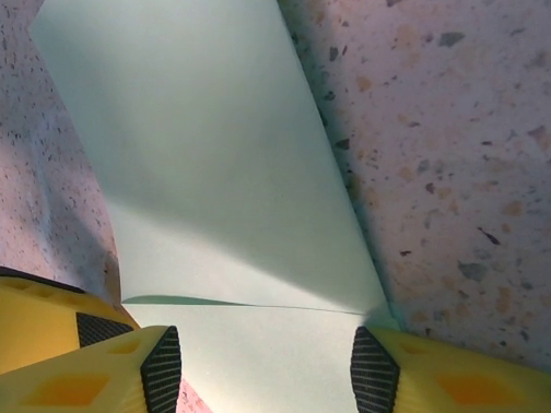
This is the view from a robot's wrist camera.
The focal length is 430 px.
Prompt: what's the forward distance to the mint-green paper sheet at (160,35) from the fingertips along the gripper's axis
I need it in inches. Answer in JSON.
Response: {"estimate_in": 1.9}

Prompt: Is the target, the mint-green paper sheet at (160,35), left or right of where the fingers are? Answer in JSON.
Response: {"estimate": "left"}

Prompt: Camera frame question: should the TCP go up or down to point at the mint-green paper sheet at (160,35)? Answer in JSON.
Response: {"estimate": "up"}

